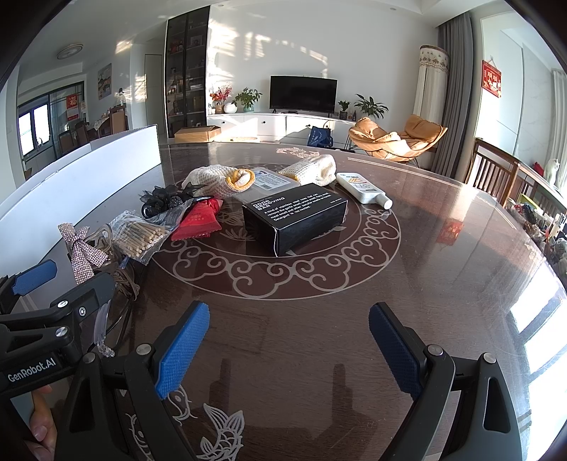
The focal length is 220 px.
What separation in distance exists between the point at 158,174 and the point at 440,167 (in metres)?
2.750

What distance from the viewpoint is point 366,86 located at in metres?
2.136

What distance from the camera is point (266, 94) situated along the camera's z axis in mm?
2441

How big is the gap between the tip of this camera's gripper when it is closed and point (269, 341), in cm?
3.4

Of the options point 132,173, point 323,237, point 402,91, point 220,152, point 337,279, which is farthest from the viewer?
point 402,91

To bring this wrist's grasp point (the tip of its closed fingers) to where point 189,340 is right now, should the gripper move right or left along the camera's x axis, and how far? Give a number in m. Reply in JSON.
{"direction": "left", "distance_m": 0.045}

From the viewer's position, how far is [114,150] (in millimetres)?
280

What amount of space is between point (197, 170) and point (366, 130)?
6.686 ft

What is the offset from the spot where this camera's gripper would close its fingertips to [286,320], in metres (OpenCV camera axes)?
(-0.002, 0.019, 0.022)

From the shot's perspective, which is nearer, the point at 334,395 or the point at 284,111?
the point at 334,395

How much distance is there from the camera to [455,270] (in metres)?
0.199

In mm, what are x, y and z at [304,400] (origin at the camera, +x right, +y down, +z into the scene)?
(10, 93, 105)

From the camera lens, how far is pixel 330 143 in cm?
223.8

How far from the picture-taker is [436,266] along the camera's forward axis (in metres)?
0.204

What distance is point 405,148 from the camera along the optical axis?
58.15 inches

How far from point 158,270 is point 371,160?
1.741 feet

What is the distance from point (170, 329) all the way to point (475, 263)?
0.328m

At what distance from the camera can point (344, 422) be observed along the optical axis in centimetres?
9.3

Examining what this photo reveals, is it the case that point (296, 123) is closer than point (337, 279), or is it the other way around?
point (337, 279)

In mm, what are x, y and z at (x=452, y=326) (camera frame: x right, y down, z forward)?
(146, 74, 143)

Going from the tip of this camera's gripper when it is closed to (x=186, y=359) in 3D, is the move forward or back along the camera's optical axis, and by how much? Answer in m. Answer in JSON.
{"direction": "back", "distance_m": 0.053}

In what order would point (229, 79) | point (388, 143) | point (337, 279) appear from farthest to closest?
point (229, 79), point (388, 143), point (337, 279)

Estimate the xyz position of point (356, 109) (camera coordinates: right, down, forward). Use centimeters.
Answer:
(87.9, -174.6, 233.5)

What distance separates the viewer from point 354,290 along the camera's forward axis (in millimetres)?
176

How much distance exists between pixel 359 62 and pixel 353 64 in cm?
9.5

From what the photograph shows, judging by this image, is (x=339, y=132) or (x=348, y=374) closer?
(x=348, y=374)

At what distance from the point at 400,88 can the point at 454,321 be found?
10.139 ft
